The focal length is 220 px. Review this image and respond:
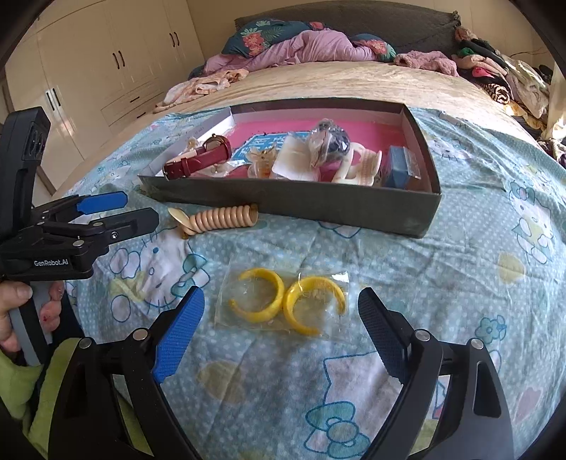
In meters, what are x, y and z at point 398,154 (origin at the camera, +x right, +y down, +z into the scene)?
(0.096, -0.063, 0.150)

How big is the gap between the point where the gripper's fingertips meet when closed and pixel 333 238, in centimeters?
5.5

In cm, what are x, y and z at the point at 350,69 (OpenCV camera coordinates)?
(29.8, -70.2, 70.5)

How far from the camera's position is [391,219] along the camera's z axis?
13.9 cm

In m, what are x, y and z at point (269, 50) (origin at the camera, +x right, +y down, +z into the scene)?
(-0.081, -1.213, 1.067)

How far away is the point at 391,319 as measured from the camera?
78 millimetres

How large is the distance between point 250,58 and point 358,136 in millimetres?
1387

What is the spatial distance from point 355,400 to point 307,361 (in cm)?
3.7

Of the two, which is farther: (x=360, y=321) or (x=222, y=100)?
(x=222, y=100)

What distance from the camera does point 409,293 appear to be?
118mm

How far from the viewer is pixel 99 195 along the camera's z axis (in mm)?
163

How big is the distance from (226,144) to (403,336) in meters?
0.207

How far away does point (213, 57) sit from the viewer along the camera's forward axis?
1.050 metres

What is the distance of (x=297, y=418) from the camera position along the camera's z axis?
0.282 feet

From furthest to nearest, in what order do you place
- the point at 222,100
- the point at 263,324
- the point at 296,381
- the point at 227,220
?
the point at 222,100 > the point at 227,220 > the point at 263,324 > the point at 296,381

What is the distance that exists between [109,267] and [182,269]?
0.110 m

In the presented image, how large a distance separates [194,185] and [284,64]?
4.775 feet

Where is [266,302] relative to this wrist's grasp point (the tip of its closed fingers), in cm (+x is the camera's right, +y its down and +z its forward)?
(-1.1, 0.9, 0.6)

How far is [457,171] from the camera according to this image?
177mm

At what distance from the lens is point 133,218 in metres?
0.123

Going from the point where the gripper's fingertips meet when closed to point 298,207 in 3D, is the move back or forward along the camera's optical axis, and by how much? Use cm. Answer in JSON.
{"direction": "forward", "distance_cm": 3.4}

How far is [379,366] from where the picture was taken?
0.097 meters

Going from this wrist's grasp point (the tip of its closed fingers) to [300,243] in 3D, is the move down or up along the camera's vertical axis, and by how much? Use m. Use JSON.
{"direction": "up", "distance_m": 0.029}

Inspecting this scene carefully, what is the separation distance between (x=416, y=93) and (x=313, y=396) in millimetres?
670

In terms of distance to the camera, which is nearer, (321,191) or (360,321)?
(360,321)

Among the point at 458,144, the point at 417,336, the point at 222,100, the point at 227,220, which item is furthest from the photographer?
the point at 222,100
